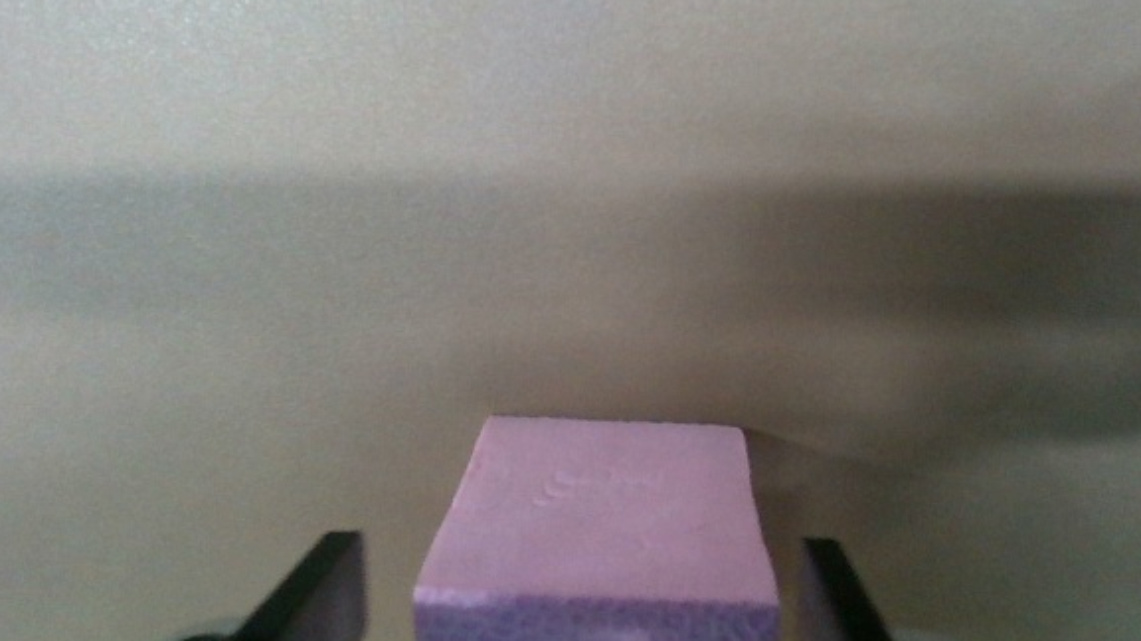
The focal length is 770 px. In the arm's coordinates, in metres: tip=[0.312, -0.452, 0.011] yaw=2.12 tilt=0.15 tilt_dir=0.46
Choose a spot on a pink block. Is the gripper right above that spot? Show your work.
Pink block: at (592, 570)
Going straight down, the gripper lands at: (583, 579)
Gap right in the picture: about 0.005 m
Gap up in the picture: about 0.025 m
Picture right, in the arm's axes = (cos(yaw), sin(yaw)) = (cos(2.12), sin(2.12)) = (-0.522, 0.853)
Picture up, in the arm's axes = (-sin(yaw), cos(yaw)) = (-0.853, -0.522)
Move = gap right * picture right + gap up * picture up = 0.005 * (-0.522, 0.853) + 0.025 * (-0.853, -0.522) = (-0.024, -0.009) m
New position = tip + move = (0.312, -0.452) + (-0.024, -0.009) = (0.288, -0.461) m
Distance to move = sqrt((-0.024)^2 + (-0.009)^2) = 0.026 m
Lined up (within 0.02 m)? 0.026 >= 0.02, so no
